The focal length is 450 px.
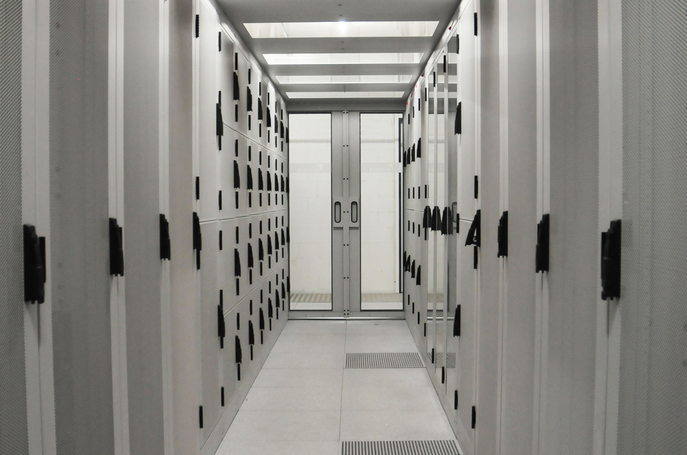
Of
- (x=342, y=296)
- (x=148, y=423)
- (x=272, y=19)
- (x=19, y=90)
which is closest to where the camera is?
(x=19, y=90)

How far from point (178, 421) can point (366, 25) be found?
2943 mm

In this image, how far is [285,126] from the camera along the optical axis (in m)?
5.67

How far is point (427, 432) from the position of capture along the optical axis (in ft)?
9.56

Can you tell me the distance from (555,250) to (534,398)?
1.81ft

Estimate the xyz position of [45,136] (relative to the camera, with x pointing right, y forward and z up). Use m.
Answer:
(-0.79, 1.19, 0.24)

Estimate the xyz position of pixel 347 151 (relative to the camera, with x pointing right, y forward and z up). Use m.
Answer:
(0.05, 5.92, 1.00)

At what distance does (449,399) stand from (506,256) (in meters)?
1.49

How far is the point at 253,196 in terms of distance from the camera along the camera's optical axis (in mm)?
3766

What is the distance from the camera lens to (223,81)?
2.88 m

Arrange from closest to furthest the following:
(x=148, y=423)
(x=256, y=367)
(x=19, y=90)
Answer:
(x=19, y=90) → (x=148, y=423) → (x=256, y=367)

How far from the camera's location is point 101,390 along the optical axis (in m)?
1.46

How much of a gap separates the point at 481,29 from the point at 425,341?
9.27ft

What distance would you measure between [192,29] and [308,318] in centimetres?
432

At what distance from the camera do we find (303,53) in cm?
385

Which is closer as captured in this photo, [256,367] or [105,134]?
[105,134]

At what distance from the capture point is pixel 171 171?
2123 millimetres

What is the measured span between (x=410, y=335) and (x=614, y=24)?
451 centimetres

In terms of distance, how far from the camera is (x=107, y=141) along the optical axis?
59.4 inches

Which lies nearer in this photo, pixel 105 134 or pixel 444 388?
pixel 105 134

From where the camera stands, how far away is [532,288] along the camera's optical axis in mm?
1638

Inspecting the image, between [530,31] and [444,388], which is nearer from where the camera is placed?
[530,31]

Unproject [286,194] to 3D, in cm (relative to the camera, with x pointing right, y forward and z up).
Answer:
(-72, 570, 41)
